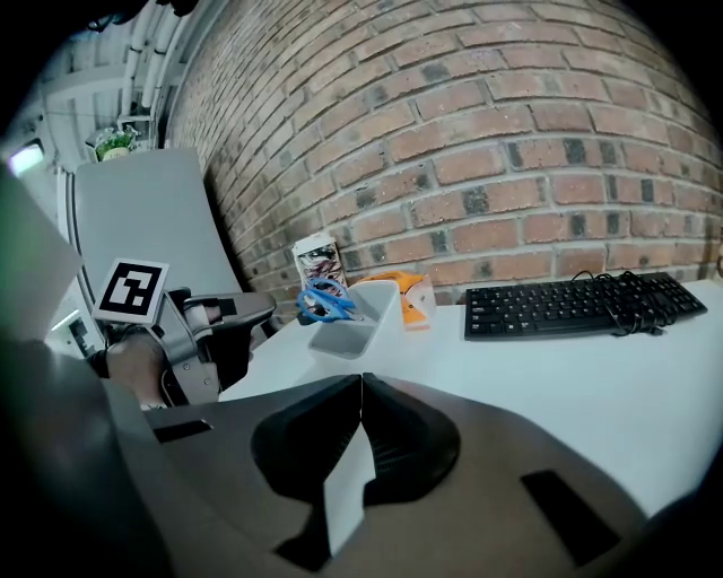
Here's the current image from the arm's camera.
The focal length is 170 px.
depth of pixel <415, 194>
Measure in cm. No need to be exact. 26 cm
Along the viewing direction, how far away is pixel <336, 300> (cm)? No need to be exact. 24 cm
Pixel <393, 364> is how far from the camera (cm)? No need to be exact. 20 cm
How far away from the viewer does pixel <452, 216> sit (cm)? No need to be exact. 25 cm
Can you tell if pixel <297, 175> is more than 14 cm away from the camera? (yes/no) yes
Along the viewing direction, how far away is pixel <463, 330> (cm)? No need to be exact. 22 cm
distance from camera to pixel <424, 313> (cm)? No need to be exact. 25 cm
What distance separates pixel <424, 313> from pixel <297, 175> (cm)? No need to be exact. 40 cm
